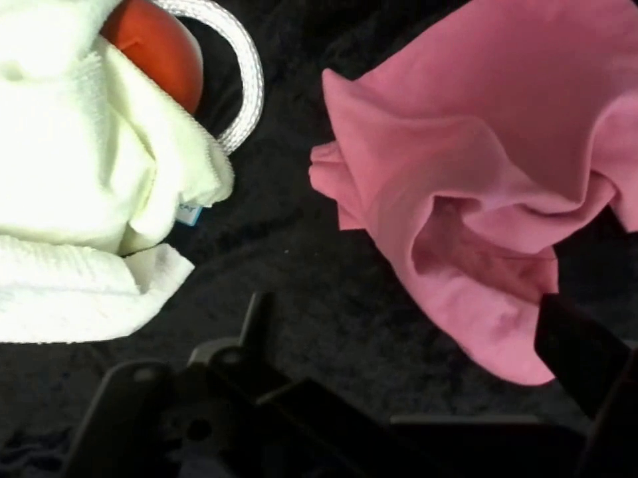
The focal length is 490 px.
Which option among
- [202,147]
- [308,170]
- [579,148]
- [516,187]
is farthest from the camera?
[308,170]

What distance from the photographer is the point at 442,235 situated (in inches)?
9.69

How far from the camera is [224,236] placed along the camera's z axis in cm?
34.8

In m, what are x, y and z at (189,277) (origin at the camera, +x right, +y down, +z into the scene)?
(-0.095, 0.029, 0.357)

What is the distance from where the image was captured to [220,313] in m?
0.362

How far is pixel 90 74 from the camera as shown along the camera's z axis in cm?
21.8

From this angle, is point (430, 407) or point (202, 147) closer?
point (202, 147)

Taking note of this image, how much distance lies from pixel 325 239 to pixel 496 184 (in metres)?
0.148

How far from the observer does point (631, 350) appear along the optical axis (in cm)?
12.5

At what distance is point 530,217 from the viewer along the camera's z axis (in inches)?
9.47

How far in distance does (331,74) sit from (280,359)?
208 millimetres

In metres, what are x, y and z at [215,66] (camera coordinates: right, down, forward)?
(-0.067, -0.113, 0.318)

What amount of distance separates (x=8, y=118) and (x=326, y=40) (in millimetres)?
186

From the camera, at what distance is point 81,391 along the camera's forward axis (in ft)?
1.268

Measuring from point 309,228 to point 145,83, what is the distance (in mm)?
146

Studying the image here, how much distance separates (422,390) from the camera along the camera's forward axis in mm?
366

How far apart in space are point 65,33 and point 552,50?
25.4 centimetres

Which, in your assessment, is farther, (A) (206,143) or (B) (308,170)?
(B) (308,170)

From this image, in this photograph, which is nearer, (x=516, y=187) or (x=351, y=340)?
(x=516, y=187)

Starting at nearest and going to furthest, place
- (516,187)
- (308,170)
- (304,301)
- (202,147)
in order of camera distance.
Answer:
1. (516,187)
2. (202,147)
3. (308,170)
4. (304,301)

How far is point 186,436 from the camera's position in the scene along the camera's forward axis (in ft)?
0.364

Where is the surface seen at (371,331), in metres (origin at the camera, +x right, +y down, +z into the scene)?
(0.038, 0.068, 0.358)

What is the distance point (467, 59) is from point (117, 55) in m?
0.199
